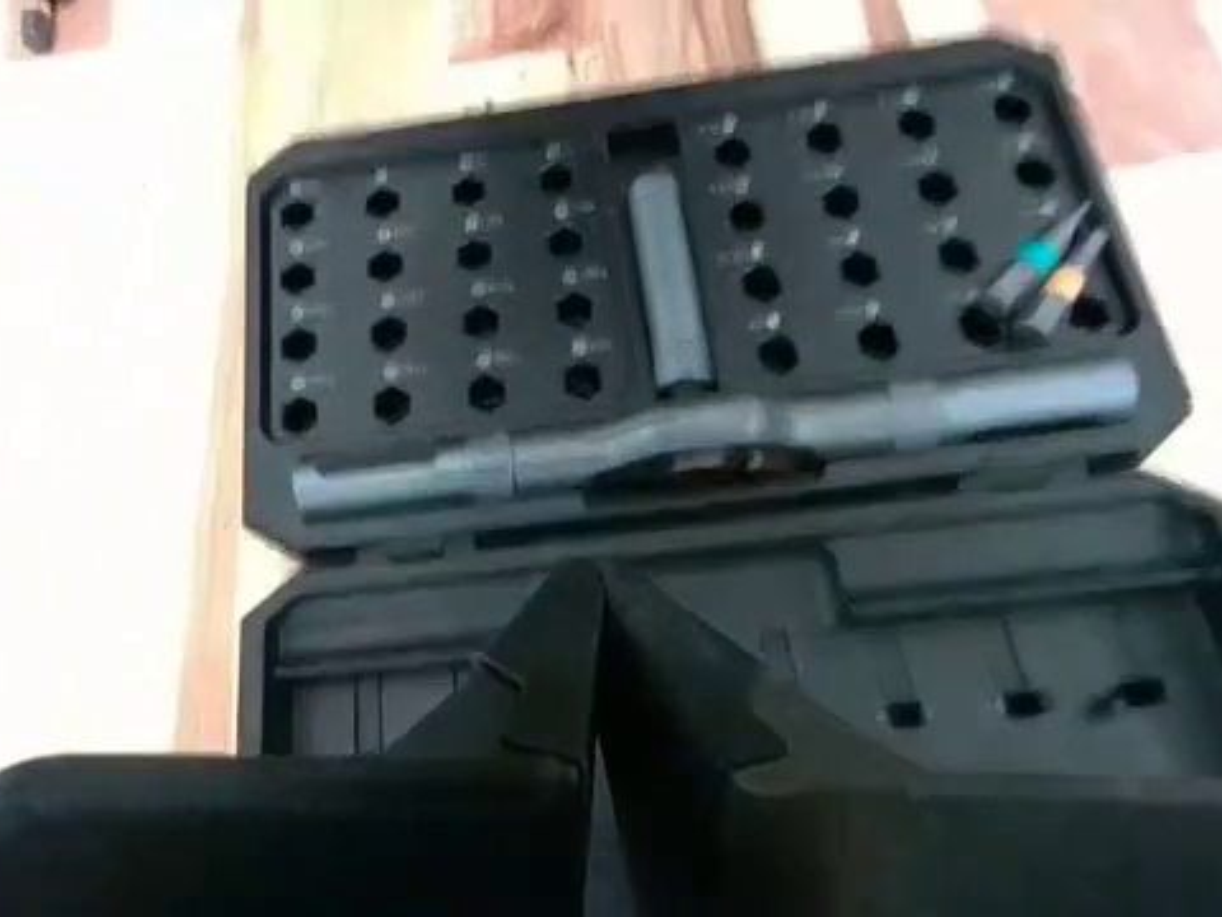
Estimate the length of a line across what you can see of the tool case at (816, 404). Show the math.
Real size ≈ 17.1 cm
Endpoints: (247, 396), (1186, 410)
Size in pixels = √((1186 - 247)² + (410 - 396)²) = 939 px
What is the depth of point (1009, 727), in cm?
12.8
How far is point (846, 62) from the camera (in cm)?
17.4
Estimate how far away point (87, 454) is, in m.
0.181
